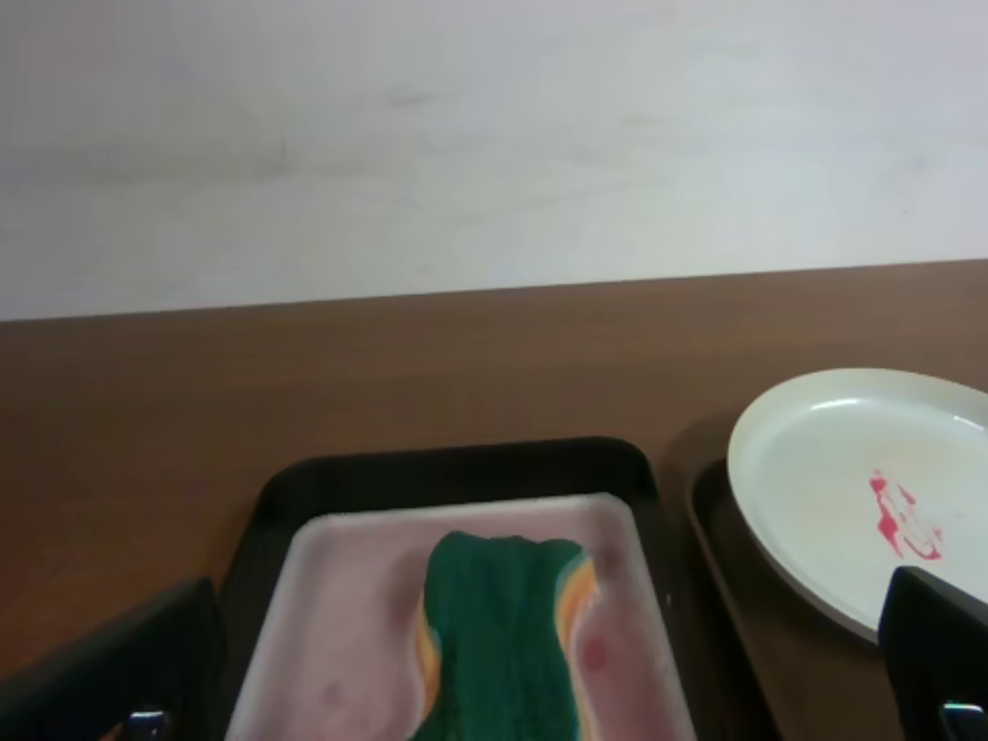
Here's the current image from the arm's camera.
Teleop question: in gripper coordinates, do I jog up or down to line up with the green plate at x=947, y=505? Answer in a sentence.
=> Shift down.
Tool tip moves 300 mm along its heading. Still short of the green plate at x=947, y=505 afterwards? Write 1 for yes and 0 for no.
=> 0
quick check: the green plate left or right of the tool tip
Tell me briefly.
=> Right, judging by the image.
